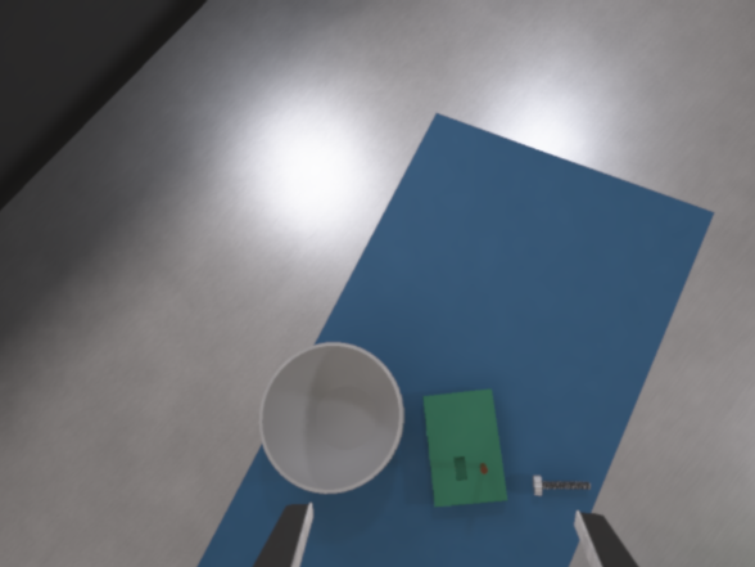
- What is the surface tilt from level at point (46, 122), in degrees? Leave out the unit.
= 90
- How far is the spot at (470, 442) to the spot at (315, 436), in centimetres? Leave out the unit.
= 12.5
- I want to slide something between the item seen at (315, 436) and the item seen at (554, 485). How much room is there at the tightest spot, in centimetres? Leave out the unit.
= 10.3
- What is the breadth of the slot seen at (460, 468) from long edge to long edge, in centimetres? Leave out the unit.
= 0.8
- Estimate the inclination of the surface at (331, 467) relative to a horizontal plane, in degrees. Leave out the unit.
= 51
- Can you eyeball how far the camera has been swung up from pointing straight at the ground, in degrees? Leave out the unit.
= 20
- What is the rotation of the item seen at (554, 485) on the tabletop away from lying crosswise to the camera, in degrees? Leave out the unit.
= 1
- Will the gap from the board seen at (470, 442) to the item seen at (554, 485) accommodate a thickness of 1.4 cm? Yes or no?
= yes
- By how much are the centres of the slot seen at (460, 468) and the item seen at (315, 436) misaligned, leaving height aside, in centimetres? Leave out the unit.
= 9.9
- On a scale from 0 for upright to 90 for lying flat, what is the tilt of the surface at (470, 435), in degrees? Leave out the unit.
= 90
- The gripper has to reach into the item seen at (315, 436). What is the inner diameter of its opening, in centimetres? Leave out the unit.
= 10.1
